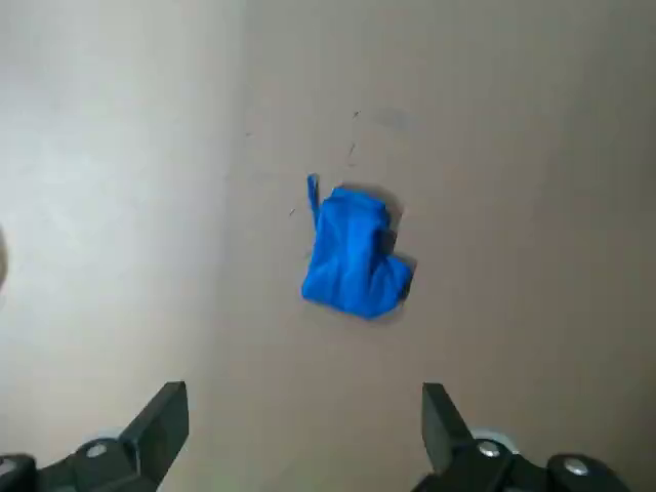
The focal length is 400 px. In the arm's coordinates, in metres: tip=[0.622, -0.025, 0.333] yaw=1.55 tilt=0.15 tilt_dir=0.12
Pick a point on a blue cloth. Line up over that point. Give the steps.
Blue cloth: at (356, 279)
Spot straight below the gripper: (316, 224)
Offset right in the picture ≈ 0.044 m
Offset up in the picture ≈ -0.064 m
Picture right, in the arm's axes = (cos(yaw), sin(yaw)) = (cos(1.55), sin(1.55)) = (0.021, 1.000)
Picture up, in the arm's axes = (-sin(yaw), cos(yaw)) = (-1.000, 0.021)
Move = offset right × picture right + offset up × picture up = 0.044 × (0.021, 1.000) + (-0.064) × (-1.000, 0.021) = (0.065, 0.043) m
Target = tip + move = (0.622, -0.025) + (0.065, 0.043) = (0.687, 0.018) m
Distance to move = √(0.065² + 0.043²) = 0.078 m
Lined up to begin with (within 0.02 m)? 0.078 ≥ 0.02, so no
